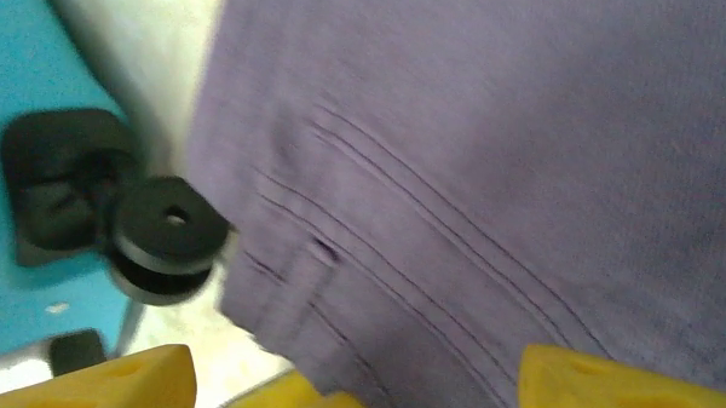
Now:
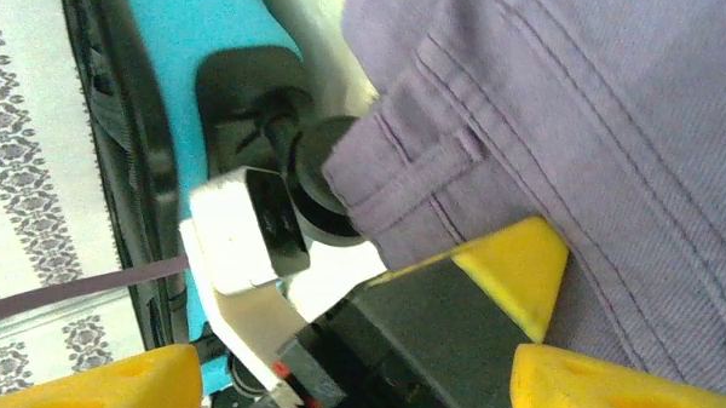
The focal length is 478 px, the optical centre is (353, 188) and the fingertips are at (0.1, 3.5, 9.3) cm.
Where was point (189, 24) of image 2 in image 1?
out of view
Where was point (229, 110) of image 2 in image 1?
[38, 174]
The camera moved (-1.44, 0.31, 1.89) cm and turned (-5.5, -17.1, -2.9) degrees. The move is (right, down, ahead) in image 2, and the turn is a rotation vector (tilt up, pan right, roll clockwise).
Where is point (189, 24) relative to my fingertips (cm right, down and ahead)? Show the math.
Match in image 1: out of view, so can't triangulate
Depth ≈ 24.6 cm
Right of the camera = (x − centre x) × depth ÷ focal length = (189 − 353) × 24.6 ÷ 478 = -8.4 cm
Down from the camera = (y − centre y) × depth ÷ focal length = (24 − 188) × 24.6 ÷ 478 = -8.4 cm
Offset = (right, down, depth) − fingertips = (-8.4, -8.4, 24.6) − (0.1, 3.5, 9.3) = (-8.5, -11.9, 15.3) cm
If I closed now, would that point be between the fingertips? no
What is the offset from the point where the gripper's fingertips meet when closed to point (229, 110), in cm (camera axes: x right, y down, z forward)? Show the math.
Match in image 1: (38, 174)
Lens distortion: small, but there's too little parallax to triangulate reliably
Depth ≈ 24.0 cm
Right of the camera = (x − centre x) × depth ÷ focal length = (229 − 353) × 24.0 ÷ 478 = -6.2 cm
Down from the camera = (y − centre y) × depth ÷ focal length = (110 − 188) × 24.0 ÷ 478 = -3.9 cm
Offset = (right, down, depth) − fingertips = (-6.2, -3.9, 24.0) − (0.1, 3.5, 9.3) = (-6.3, -7.4, 14.7) cm
If I closed now, would that point be between the fingertips? no
